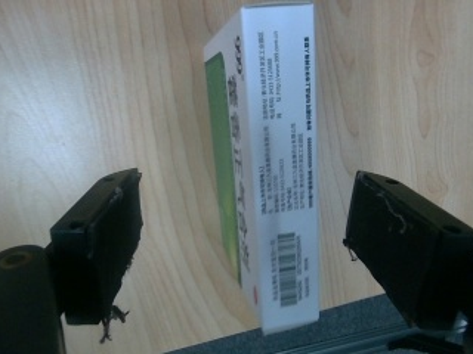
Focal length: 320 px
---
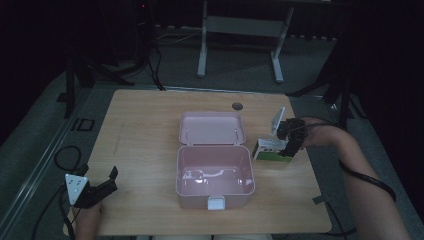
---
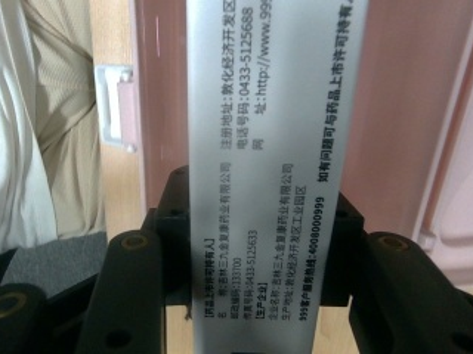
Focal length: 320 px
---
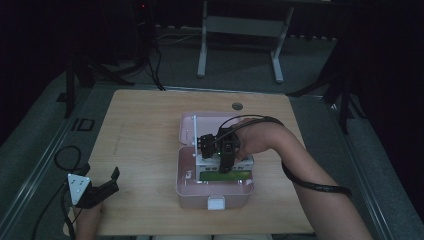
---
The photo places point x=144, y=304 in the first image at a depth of 9 in.
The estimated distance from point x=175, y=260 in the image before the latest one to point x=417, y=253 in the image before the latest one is 2 in.
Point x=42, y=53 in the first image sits 7 in from the camera.
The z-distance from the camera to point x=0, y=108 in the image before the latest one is 11 in.
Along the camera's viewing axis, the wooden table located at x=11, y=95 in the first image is 7 in out.
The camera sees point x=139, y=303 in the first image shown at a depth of 9 in.
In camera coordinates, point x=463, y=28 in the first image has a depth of 10 in.
